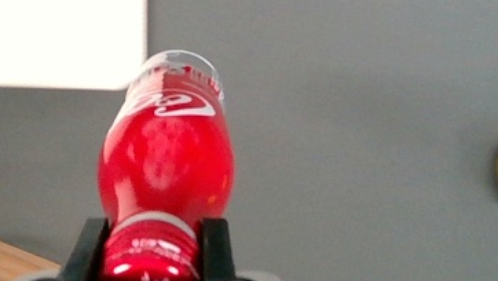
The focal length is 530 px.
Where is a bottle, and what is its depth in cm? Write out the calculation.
Location: (167, 152)
Edges: (100, 199), (225, 201)
Apparent span = √((225 − 100)² + (201 − 199)²) = 125 px
Actual span ≈ 4.2 cm
Depth = focal length × actual span / apparent span = 530 × 4.2 / 125 = 17.8 cm
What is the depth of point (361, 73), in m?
0.573
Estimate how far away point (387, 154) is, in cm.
59.3
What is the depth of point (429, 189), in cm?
60.1
